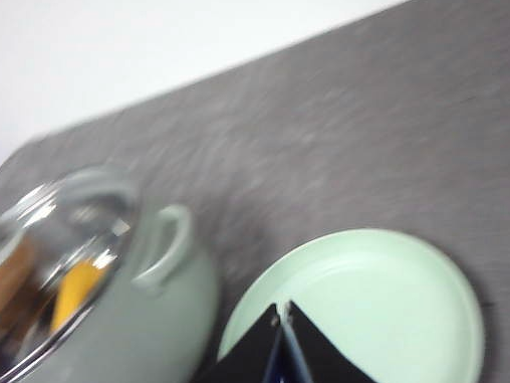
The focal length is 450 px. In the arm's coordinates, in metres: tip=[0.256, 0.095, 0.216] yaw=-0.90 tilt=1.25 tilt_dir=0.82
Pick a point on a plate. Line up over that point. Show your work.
Plate: at (386, 309)
Going straight down, the gripper lands: below the image
Gap right in the image ≈ 0.004 m
Gap up in the image ≈ 0.142 m
Image right, in the arm's axes = (cos(yaw), sin(yaw)) = (cos(-0.90), sin(-0.90)) = (0.622, -0.783)
Image up, in the arm's axes = (-sin(yaw), cos(yaw)) = (0.783, 0.622)
Move = gap right × image right + gap up × image up = 0.004 × (0.622, -0.783) + 0.142 × (0.783, 0.622) = (0.114, 0.085) m
Target = tip + move = (0.256, 0.095) + (0.114, 0.085) = (0.370, 0.180) m
Length of the move = √(0.114² + 0.085²) = 0.142 m
Lined up already (within 0.02 m)? 0.142 ≥ 0.02, so no
